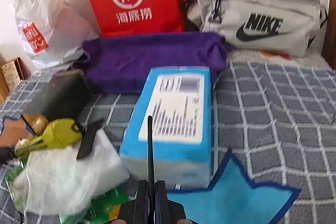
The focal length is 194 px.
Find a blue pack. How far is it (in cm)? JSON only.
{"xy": [173, 124], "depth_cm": 19.9}
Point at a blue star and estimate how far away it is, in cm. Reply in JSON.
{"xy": [226, 202], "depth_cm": 18.6}
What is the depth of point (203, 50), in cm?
38.3
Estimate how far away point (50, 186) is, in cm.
19.5
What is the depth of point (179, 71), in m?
0.260
